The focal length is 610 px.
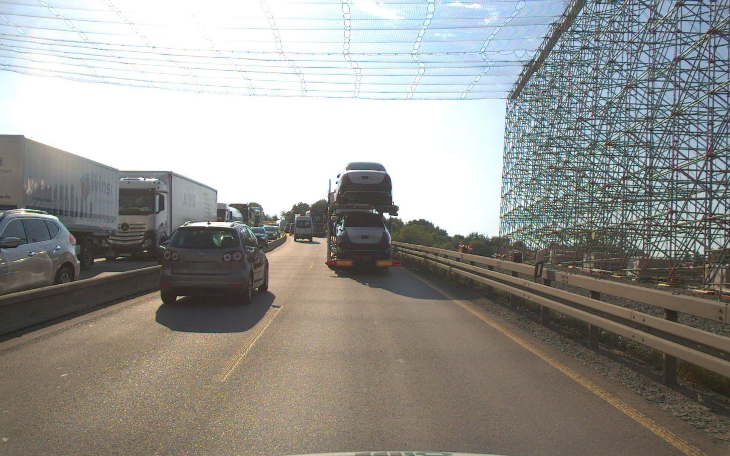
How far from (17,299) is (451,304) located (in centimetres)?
779

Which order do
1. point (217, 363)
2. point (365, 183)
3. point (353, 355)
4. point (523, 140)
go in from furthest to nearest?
point (523, 140)
point (365, 183)
point (353, 355)
point (217, 363)

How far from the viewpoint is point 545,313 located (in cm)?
1039

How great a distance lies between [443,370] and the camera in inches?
261

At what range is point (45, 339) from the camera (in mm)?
8103

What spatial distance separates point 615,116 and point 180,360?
3133 centimetres

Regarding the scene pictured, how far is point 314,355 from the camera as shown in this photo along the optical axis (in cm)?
738

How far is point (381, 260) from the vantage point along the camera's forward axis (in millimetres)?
20370

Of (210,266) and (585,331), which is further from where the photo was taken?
(210,266)

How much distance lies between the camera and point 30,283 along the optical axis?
403 inches

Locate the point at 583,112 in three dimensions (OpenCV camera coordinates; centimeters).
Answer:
(1235, -621, 3574)

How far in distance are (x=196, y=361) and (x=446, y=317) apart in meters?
5.08

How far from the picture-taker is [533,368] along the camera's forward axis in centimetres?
678

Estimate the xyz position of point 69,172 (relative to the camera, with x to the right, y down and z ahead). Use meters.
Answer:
(-9.40, -1.55, 19.16)

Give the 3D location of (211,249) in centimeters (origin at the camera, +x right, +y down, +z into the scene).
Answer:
(-285, 44, 1100)

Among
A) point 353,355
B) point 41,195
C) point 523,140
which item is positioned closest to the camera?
point 353,355

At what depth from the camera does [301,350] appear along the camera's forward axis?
25.0 feet

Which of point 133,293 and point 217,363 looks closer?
point 217,363

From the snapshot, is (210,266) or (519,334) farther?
(210,266)

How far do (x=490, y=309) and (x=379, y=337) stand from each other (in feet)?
12.7

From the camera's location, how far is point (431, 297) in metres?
13.9

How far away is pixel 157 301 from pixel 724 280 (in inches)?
724

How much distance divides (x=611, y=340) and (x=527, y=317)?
2.00 meters
